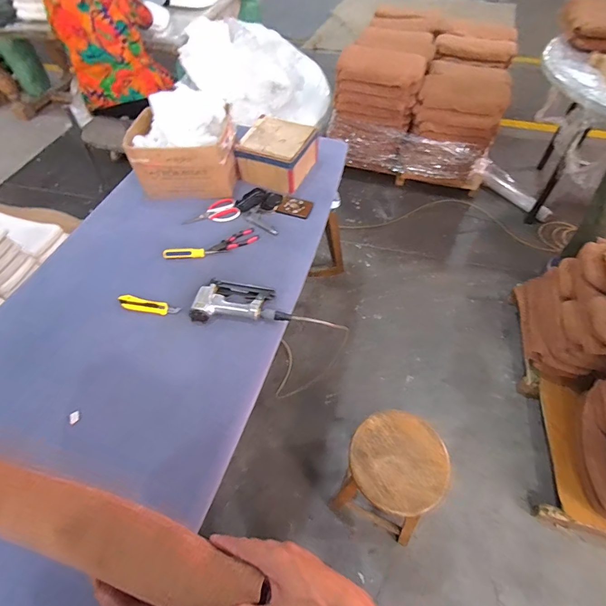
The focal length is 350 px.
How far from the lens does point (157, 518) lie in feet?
1.368

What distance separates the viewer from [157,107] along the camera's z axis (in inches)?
42.63

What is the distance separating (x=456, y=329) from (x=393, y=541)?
96.1 cm

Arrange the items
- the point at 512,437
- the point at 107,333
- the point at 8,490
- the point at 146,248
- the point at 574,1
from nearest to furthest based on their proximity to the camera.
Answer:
1. the point at 8,490
2. the point at 107,333
3. the point at 146,248
4. the point at 512,437
5. the point at 574,1

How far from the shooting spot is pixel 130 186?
127.6cm

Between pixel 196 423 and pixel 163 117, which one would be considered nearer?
pixel 196 423

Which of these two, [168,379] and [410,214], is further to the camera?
[410,214]

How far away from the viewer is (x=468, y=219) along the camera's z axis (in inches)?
85.53

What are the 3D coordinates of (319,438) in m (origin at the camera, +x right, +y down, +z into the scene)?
(0.068, 0.575, 1.496)

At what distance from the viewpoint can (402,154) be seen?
2.193 meters

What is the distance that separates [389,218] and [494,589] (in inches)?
72.24

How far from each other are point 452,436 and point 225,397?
3.601 feet

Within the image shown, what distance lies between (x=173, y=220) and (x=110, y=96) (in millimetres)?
1502

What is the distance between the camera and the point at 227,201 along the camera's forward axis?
46.09 inches

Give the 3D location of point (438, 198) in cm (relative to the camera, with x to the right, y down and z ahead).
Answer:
(91.6, -70.7, 238.2)

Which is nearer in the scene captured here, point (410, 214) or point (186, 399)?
point (186, 399)

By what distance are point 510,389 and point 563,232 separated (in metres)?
1.073

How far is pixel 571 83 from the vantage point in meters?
1.551

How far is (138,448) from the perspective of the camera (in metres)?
0.767

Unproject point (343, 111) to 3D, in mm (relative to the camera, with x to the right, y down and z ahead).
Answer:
(235, -1126, 2064)

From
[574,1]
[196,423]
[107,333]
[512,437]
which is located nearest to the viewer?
[196,423]

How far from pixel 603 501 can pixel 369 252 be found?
1449mm

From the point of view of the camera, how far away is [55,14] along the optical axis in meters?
1.781
